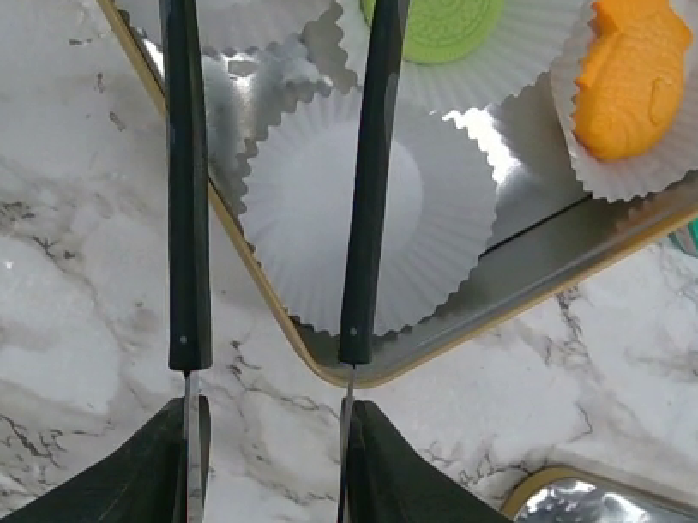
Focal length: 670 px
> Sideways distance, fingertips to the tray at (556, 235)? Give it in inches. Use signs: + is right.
3.8
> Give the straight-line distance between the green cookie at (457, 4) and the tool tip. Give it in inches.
5.6
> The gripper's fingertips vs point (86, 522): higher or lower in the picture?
higher
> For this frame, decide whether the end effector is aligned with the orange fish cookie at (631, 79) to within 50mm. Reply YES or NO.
NO
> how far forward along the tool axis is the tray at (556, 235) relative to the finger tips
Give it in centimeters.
9.8
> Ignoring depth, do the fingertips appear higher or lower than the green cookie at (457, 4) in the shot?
lower
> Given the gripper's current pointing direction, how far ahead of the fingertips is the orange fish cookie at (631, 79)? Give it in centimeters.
11.8
